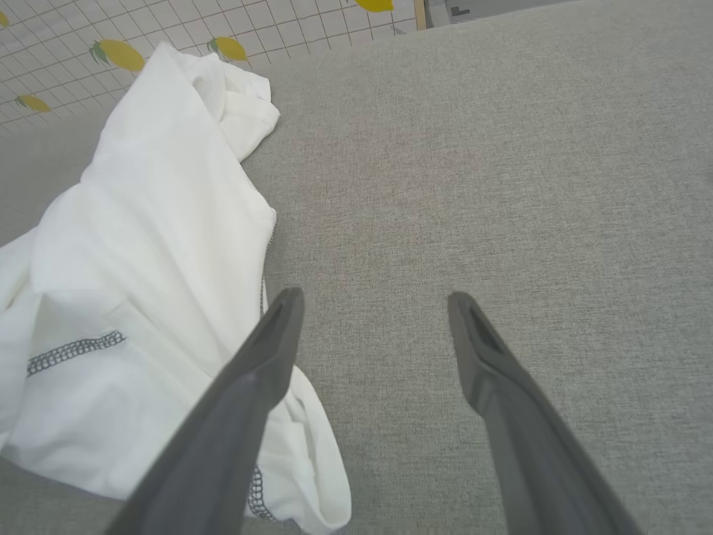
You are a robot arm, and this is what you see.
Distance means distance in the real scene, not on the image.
[INFO] Euclidean point column 9, row 472–point column 307, row 208: 23 centimetres.
[INFO] farther of point column 9, row 472 and point column 638, row 458: Point column 9, row 472.
[INFO] point column 307, row 208 observed depth: 24 centimetres.
[INFO] point column 350, row 420 compared to point column 505, row 214, nearer: Point column 350, row 420.
[INFO] distance camera to point column 515, row 284: 18 centimetres.
[INFO] point column 417, row 285 z-depth: 20 centimetres.
[INFO] point column 515, row 284 ↔ point column 350, row 420 distance: 11 centimetres.
